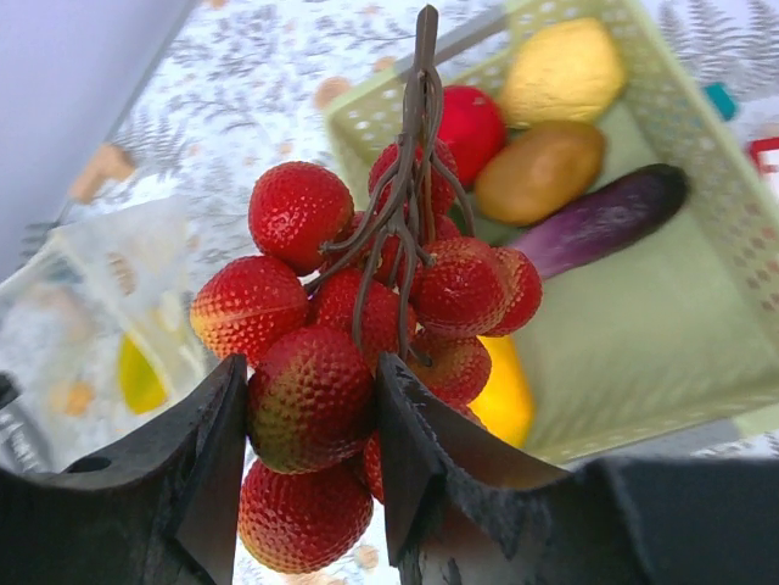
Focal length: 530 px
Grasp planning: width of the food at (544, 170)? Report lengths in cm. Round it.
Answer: 5
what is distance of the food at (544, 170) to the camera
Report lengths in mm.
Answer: 336
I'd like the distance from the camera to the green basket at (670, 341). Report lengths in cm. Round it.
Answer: 33
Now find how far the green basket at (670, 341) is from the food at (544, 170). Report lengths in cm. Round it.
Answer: 14
